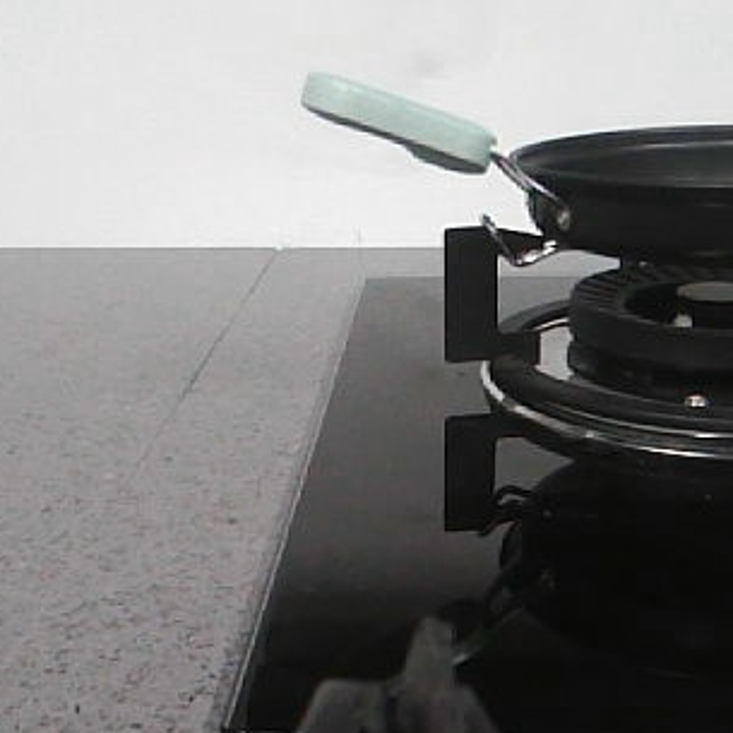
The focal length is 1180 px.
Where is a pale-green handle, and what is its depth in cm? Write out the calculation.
Location: (436, 133)
Edges: (306, 88), (491, 155)
Size in pixels = sqrt((491 - 306)^2 + (155 - 88)^2) = 197 px
Physical size ≈ 6.2 cm
Distance from the camera = focal length * physical size / size in pixels = 1180 * 6.2 / 197 = 37.1 cm
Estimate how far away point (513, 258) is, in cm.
42.2
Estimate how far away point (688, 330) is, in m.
0.404
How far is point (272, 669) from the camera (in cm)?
27.7
